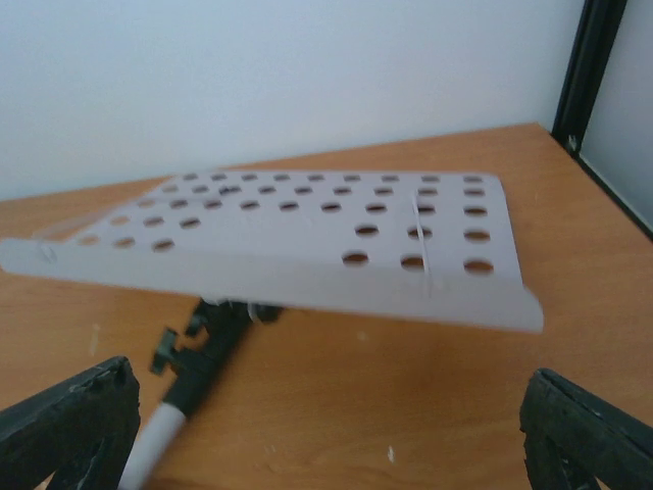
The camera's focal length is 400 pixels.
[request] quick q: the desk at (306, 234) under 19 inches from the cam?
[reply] yep
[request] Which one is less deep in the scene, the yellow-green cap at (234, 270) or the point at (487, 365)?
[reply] no yellow-green cap in this image
